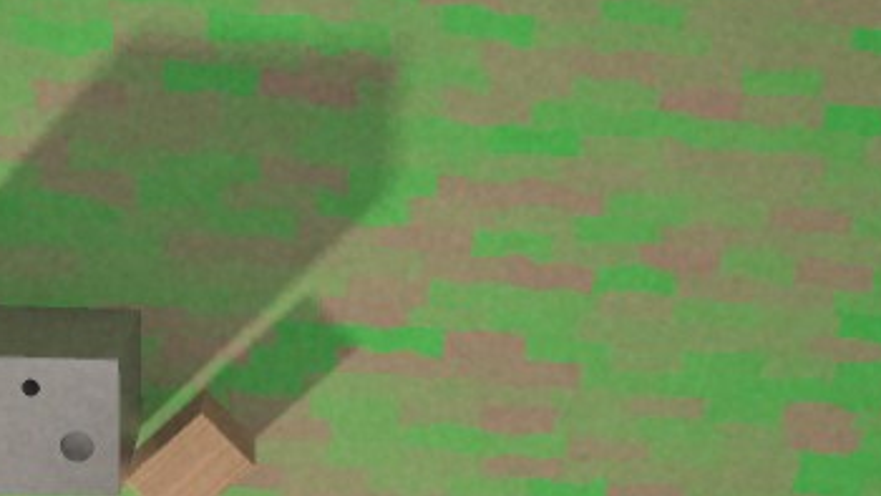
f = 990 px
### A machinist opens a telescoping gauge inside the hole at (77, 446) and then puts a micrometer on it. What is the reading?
About 11 mm

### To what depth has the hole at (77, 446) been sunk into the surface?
About 7 mm

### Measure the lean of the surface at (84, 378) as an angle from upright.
About 90 deg

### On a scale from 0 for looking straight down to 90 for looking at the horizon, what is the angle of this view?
About 15 deg

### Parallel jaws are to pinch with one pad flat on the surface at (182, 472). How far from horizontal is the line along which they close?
About 90 deg

